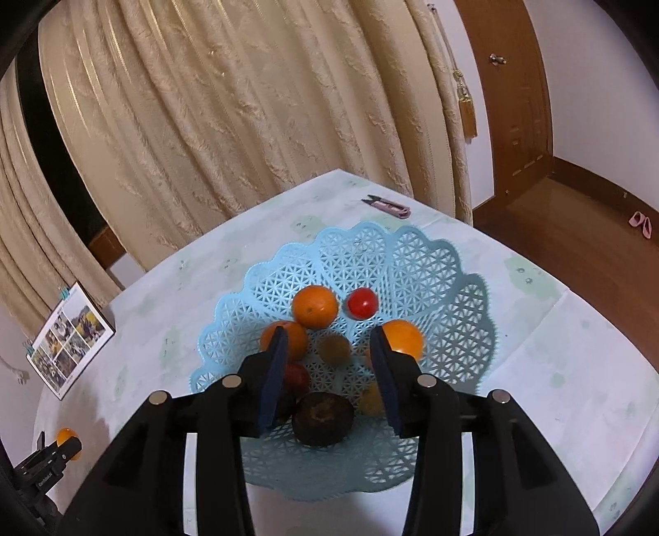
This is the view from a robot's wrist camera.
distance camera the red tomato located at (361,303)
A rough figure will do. Roughly 20 cm.
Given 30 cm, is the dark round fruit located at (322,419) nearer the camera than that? yep
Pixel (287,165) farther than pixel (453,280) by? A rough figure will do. I'd say 49 cm.
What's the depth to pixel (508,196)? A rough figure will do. I'd estimate 130 cm.
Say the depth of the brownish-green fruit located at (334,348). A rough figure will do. 18 cm, roughly.
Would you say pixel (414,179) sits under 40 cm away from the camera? nope
